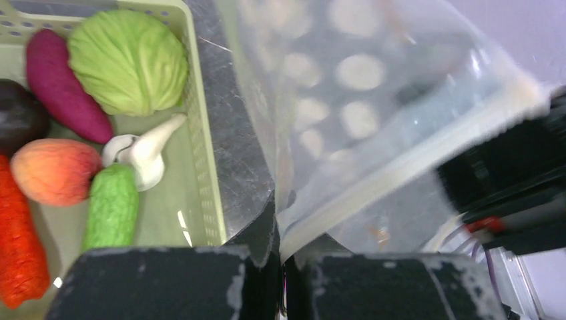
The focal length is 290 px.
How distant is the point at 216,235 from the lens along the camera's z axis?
11.00 inches

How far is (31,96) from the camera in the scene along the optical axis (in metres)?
0.257

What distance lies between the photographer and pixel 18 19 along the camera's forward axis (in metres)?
0.256

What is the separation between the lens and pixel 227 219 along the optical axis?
356 mm

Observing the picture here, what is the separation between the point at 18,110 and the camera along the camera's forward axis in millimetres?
240

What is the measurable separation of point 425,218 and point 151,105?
1.437ft

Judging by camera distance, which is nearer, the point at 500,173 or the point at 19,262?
the point at 500,173

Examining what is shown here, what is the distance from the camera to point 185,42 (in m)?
0.285

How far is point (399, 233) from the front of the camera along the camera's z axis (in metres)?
0.454

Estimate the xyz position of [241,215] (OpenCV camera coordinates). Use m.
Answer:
(-0.057, 0.068, 0.363)

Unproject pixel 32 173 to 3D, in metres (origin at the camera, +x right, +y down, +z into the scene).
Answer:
(-0.210, 0.010, 0.235)

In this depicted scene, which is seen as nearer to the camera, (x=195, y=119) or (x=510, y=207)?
(x=510, y=207)

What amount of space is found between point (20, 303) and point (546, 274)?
31.59 inches

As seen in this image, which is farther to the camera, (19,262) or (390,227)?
(390,227)

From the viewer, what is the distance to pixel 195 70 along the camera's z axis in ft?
0.909

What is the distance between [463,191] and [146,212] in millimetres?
301

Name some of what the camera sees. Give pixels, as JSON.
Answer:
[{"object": "zipper", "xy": [414, 160]}]

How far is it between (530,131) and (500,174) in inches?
0.94
